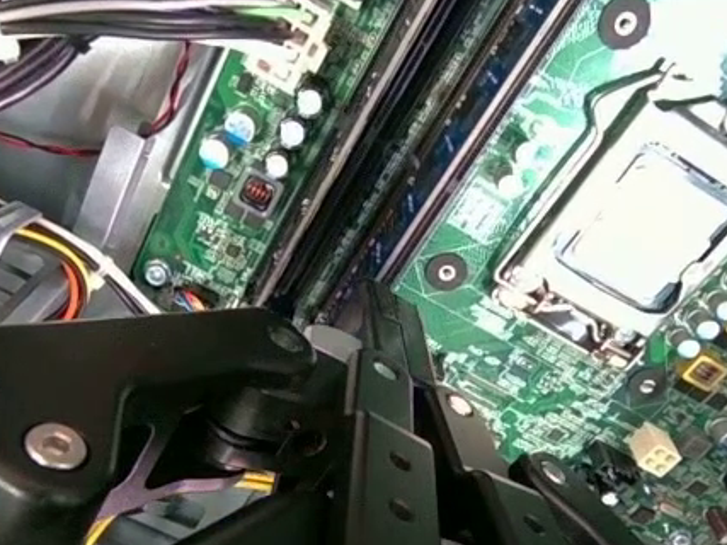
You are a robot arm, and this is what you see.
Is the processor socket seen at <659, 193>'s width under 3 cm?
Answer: nope
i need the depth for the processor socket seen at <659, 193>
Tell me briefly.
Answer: 17.4 cm.
